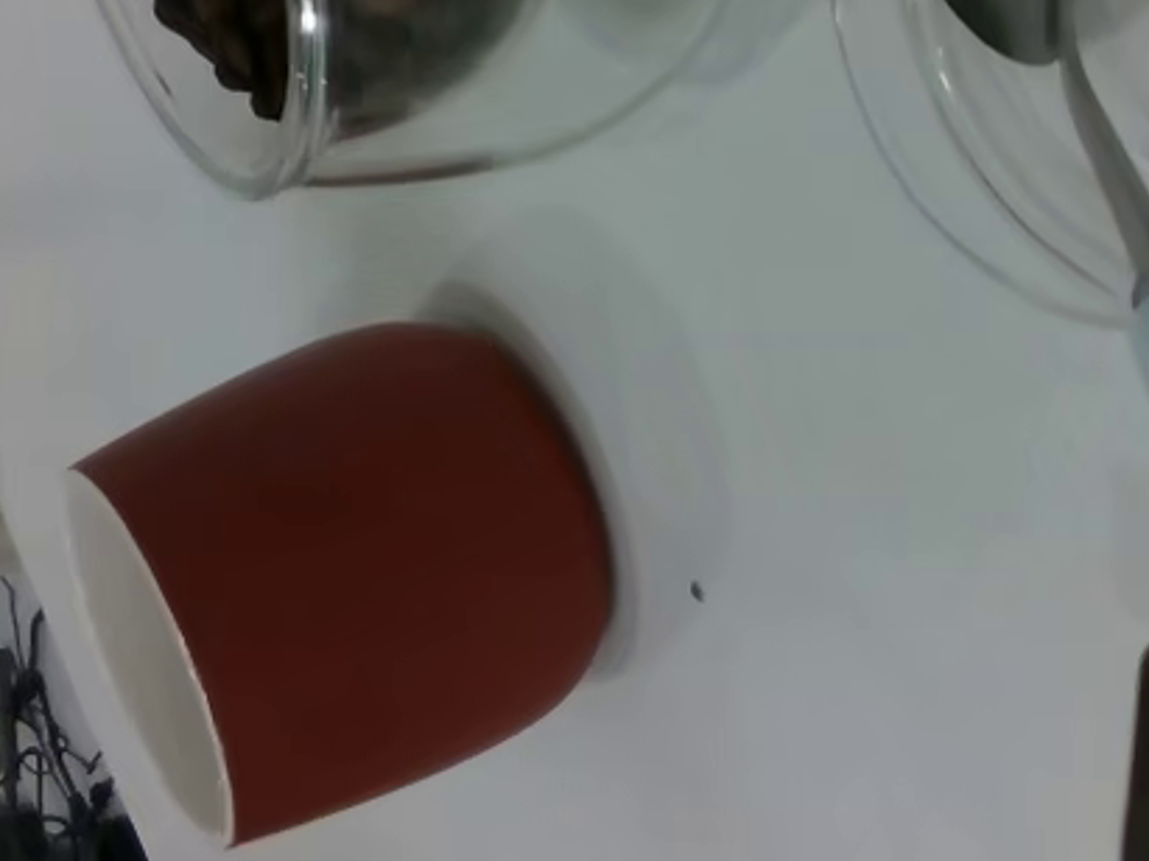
Operator: The red cup @ 342,560 width?
(A) 6.3 centimetres
(B) 20.5 centimetres
(C) 11.4 centimetres
Robot: C
